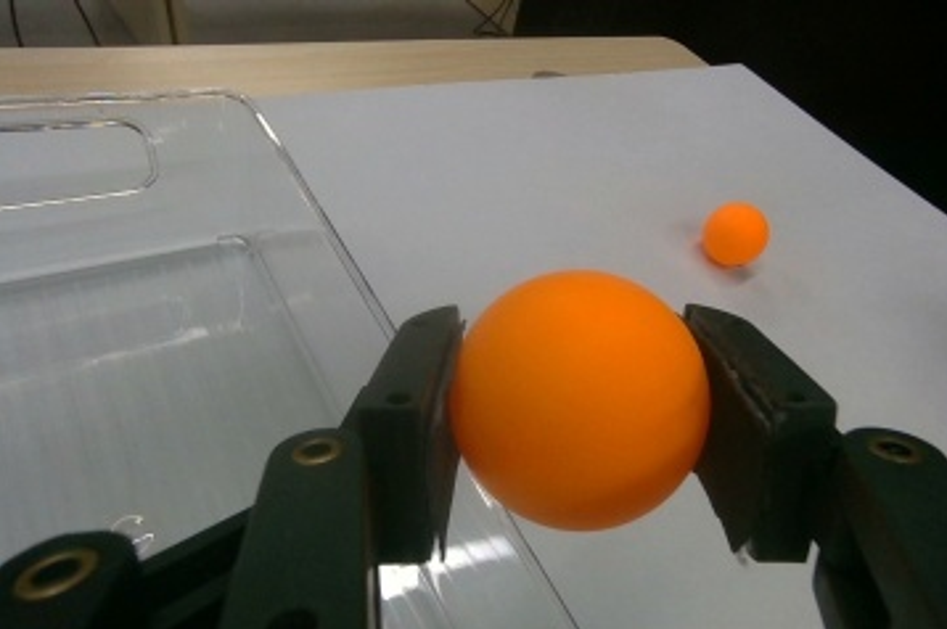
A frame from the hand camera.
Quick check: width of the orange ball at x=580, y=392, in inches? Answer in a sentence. The span of the orange ball at x=580, y=392 from edge to edge is 1.4in.
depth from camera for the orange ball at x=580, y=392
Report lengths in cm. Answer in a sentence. Seen from the camera, the orange ball at x=580, y=392 lies at a depth of 6.9cm.
